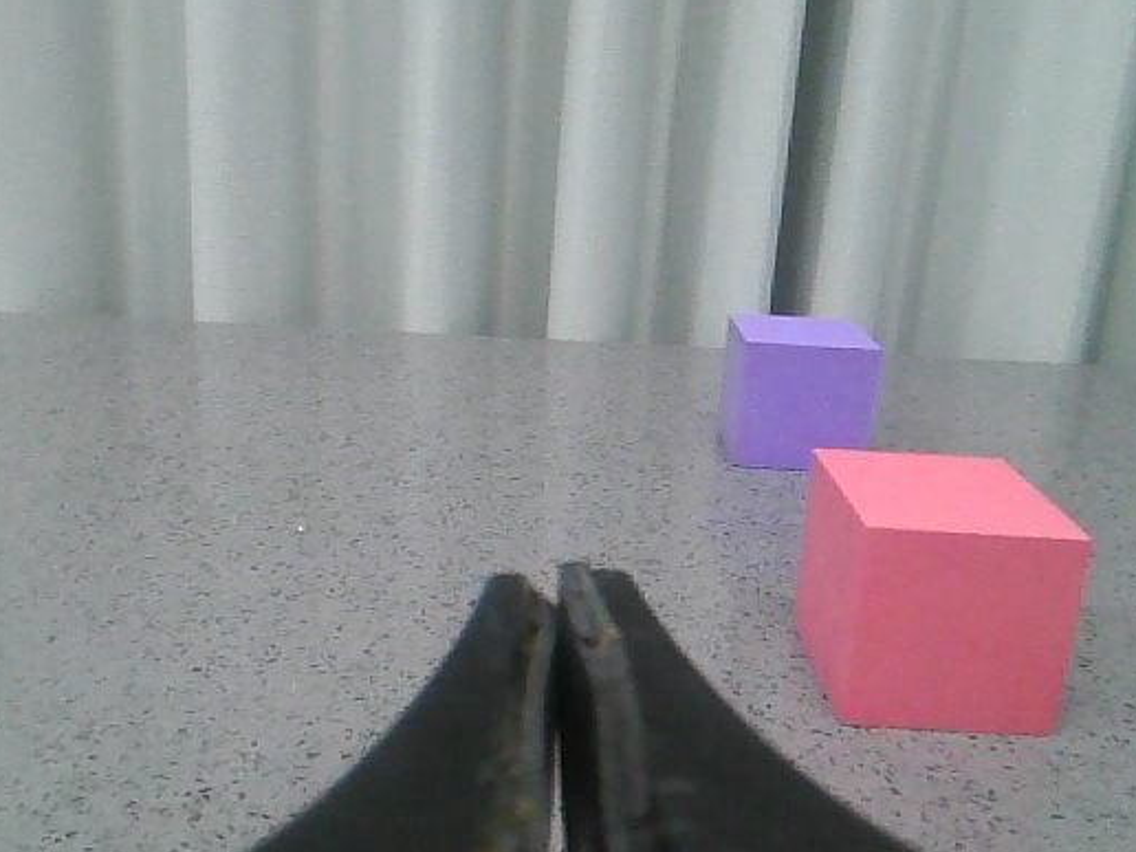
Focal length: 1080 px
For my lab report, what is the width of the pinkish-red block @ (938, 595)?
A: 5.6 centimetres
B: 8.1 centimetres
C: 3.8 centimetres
B
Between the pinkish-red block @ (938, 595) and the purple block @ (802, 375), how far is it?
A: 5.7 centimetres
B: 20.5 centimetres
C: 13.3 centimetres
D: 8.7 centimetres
B
